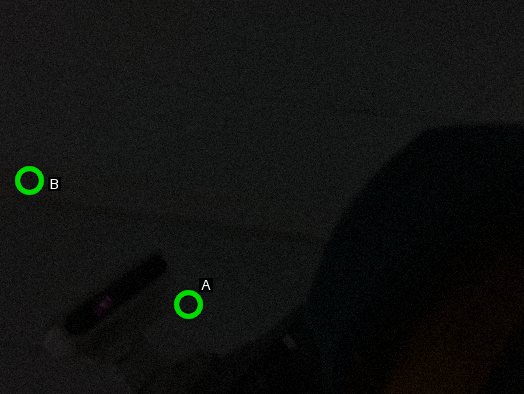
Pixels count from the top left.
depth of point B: 104 cm
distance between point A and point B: 47 cm
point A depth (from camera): 131 cm
